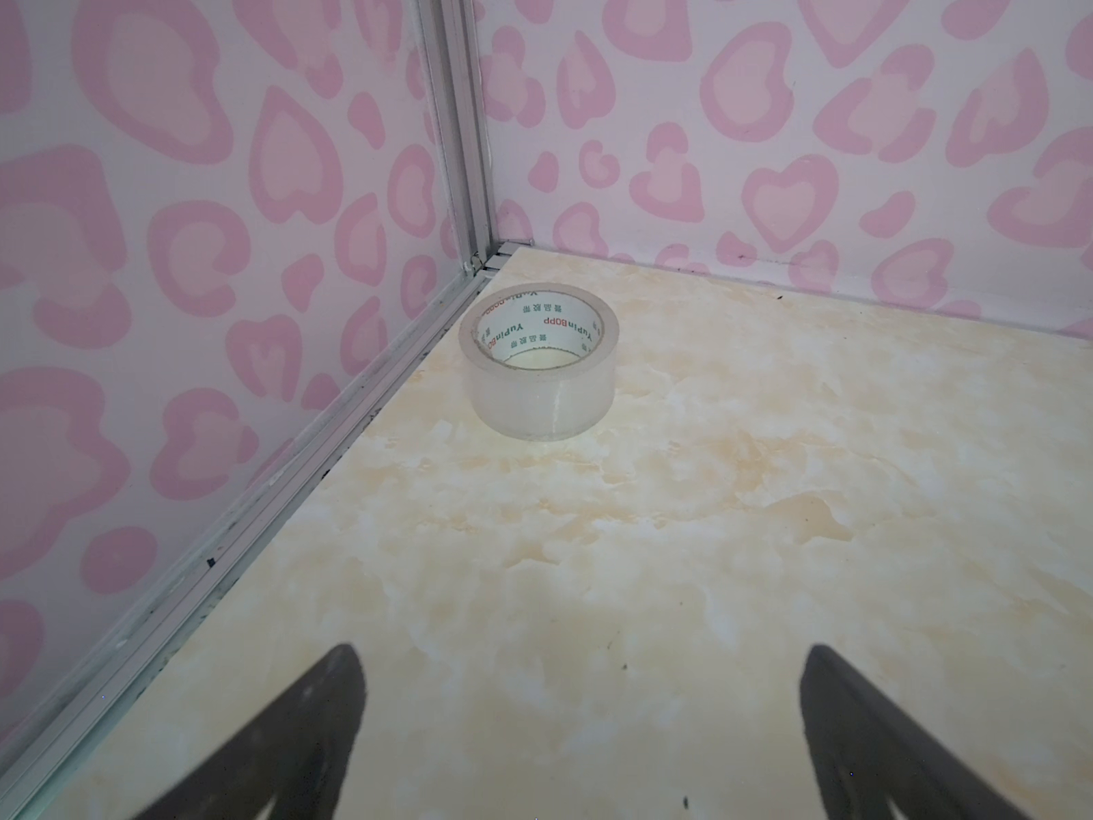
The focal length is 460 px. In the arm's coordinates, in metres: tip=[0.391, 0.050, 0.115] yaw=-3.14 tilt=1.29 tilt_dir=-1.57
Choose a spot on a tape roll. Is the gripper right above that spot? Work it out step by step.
Tape roll: at (541, 334)
Spot straight below the gripper: (569, 792)
Gap right in the image ≈ -0.022 m
Gap up in the image ≈ 0.246 m
Image right, in the arm's axes = (cos(yaw), sin(yaw)) = (cos(-3.14), sin(-3.14)) = (-1.000, -0.002)
Image up, in the arm's axes = (-sin(yaw), cos(yaw)) = (0.002, -1.000)
Move = gap right × image right + gap up × image up = -0.022 × (-1.000, -0.002) + 0.246 × (0.002, -1.000) = (0.022, -0.246) m
New position = tip + move = (0.391, 0.050) + (0.022, -0.246) = (0.413, -0.196) m
Length of the move = √(0.022² + (-0.246)²) = 0.247 m
Lined up (within 0.02 m)? 0.247 ≥ 0.02, so no
